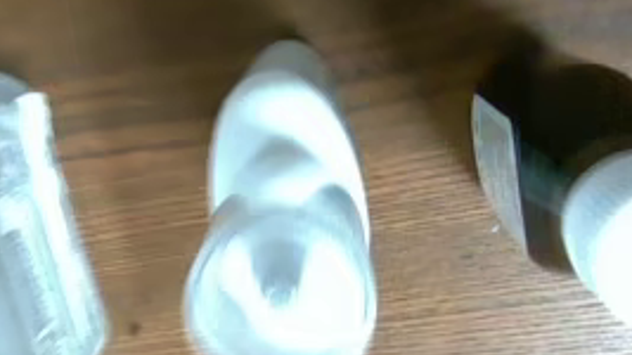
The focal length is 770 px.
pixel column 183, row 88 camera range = 25 centimeters
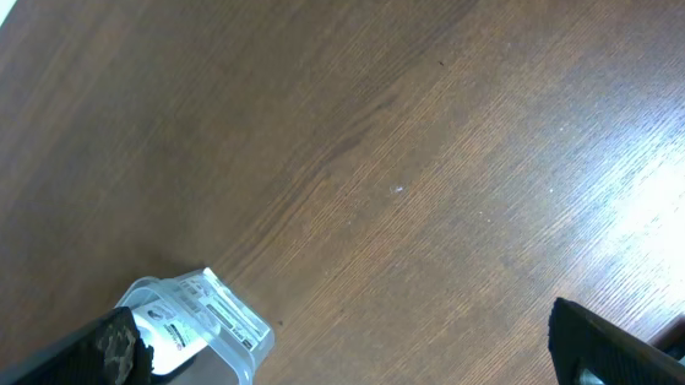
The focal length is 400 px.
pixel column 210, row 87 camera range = 41 centimeters
